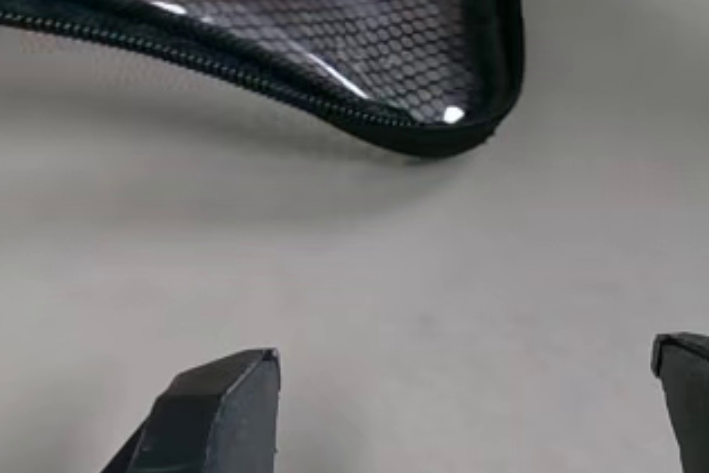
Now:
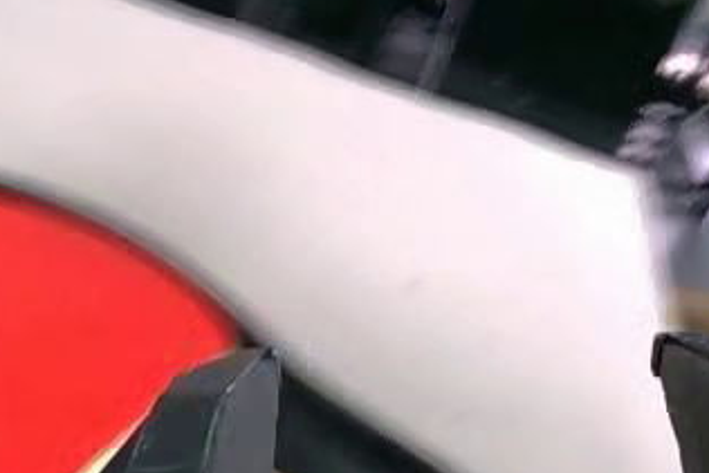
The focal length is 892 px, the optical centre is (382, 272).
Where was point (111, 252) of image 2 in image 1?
out of view
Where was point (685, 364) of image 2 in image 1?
on the gripper
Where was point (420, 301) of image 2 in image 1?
out of view
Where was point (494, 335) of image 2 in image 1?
out of view
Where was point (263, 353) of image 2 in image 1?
on the gripper
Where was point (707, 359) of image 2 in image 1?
on the gripper
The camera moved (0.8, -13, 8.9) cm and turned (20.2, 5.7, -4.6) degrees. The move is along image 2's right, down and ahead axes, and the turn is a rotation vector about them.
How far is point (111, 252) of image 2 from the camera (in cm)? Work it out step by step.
In image 1: out of view, so can't triangulate
Estimated depth ~ 28.7 cm
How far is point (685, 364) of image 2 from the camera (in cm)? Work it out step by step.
In image 1: it moves with the camera, so can't triangulate
Estimated depth ~ 10.2 cm
